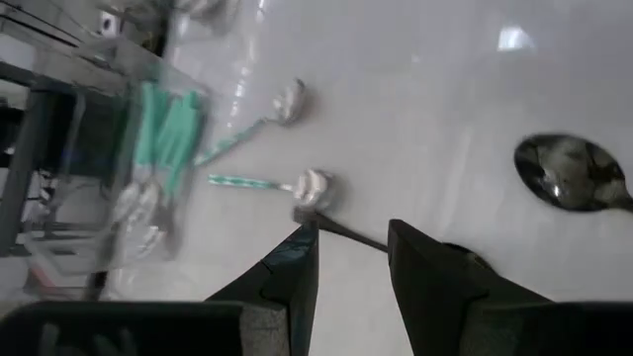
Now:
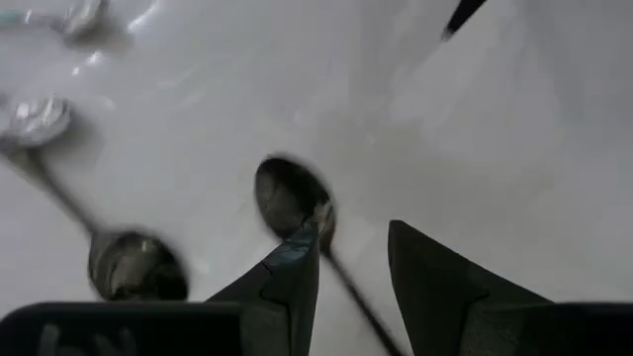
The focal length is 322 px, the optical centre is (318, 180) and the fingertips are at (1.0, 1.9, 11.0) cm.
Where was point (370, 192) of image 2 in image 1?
out of view
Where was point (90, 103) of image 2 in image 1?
[330, 162]
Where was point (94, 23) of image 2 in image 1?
[301, 103]
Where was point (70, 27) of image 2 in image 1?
[286, 115]
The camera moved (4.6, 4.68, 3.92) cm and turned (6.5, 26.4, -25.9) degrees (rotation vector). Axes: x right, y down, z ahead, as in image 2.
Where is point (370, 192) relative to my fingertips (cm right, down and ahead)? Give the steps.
In image 1: out of view, so can't triangulate
Depth ≈ 19.0 cm
Right of the camera = (x - centre x) * depth / focal length = (370 - 318) * 19.0 / 322 = 3.1 cm
Down from the camera = (y - centre y) * depth / focal length = (192 - 180) * 19.0 / 322 = 0.7 cm
From the fingertips = (right, down, depth) - fingertips = (3.1, 0.7, 19.0) - (1.0, 1.9, 11.0) = (2.1, -1.2, 8.0) cm
Between the fingers? no
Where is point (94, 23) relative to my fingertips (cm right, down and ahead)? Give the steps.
In image 1: (301, 103)
Lens distortion: small
Corrected for the turn = (301, 103) rotated by (-6.5, -26.4, 25.9) degrees = (178, 99)
Shift in x = 178 - 94 = 84 px
Pixels from centre = 178 - 318 = -140 px
Depth = (focal length * move right - pixels from centre * move ahead) / shift = (322 * 4.6 - (-140) * 3.92) / 84 = (1481.2 - (-548.8)) / 84 = 2030 / 84 = 24.2 cm
Right of the camera ≈ -17.2 cm
Down from the camera ≈ -12.0 cm
From the fingertips = (right, down, depth) - fingertips = (-17.2, -12.0, 24.2) - (1.0, 1.9, 11.0) = (-18.2, -13.9, 13.2) cm
Between the fingers? no
